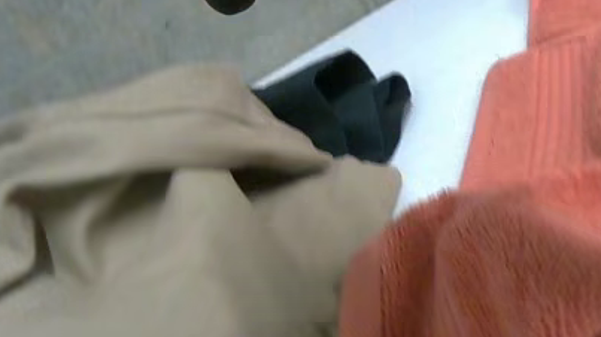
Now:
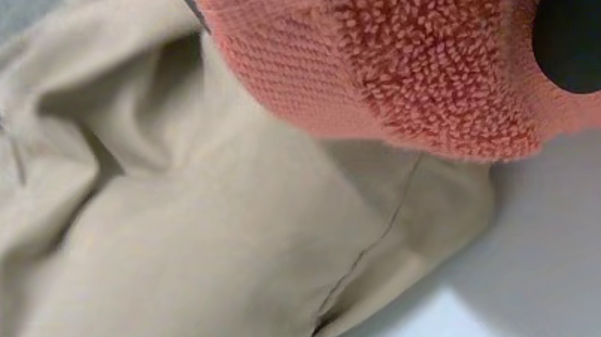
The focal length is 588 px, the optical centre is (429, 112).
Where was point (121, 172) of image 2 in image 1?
[51, 272]
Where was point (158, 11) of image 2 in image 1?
[146, 145]
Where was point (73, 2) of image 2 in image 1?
[81, 114]
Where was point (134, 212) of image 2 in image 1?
[49, 314]
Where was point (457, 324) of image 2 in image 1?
out of view
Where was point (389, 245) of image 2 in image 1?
out of view
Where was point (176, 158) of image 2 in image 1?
[106, 274]
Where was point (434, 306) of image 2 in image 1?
out of view
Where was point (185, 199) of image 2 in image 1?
[99, 316]
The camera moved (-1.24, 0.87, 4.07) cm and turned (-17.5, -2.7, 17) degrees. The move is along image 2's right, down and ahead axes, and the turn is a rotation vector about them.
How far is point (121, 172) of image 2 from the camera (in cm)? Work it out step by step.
Same point in image 1: (51, 272)
Lens distortion: small
With the camera's turn undone = (51, 272) rotated by (17.5, 2.7, -17) degrees = (141, 180)
Shift in x = 141 - 121 = 20 px
Pixels from centre = 141 - 429 = -288 px
Depth = (focal length × move right - pixels from centre × move ahead) / shift = (588 × (-1.24) - (-288) × 4.07) / 20 = (-729.12 - (-1172.16)) / 20 = 443.04 / 20 = 22.2 cm
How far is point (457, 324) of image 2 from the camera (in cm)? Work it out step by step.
Same point in image 1: out of view, so can't triangulate
Depth by eye ≈ 19.2 cm
